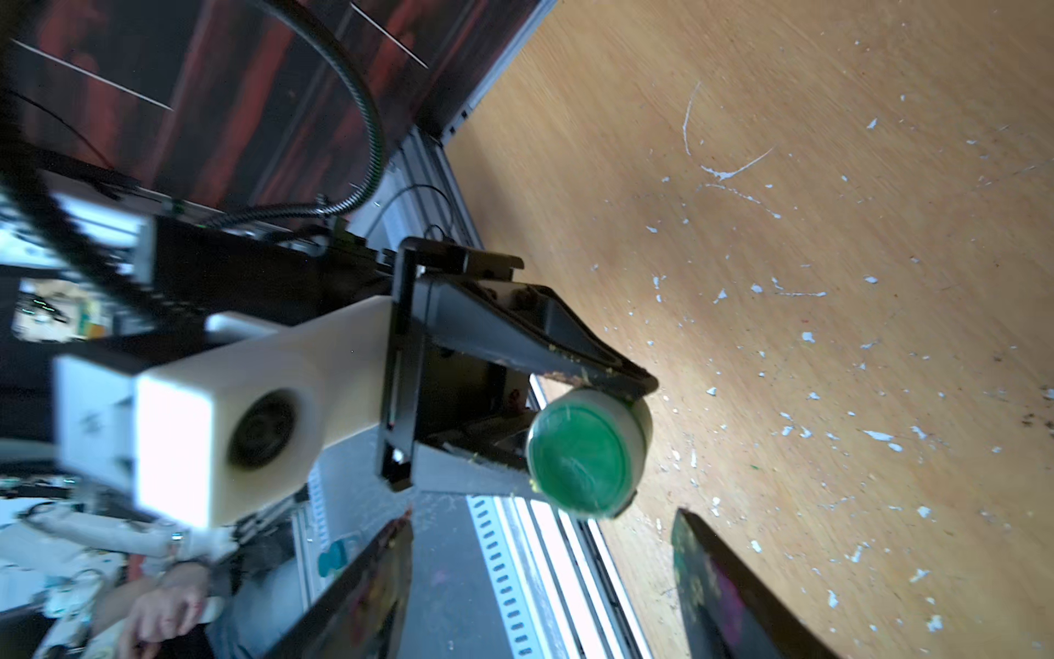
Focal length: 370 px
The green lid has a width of 3.3 cm.
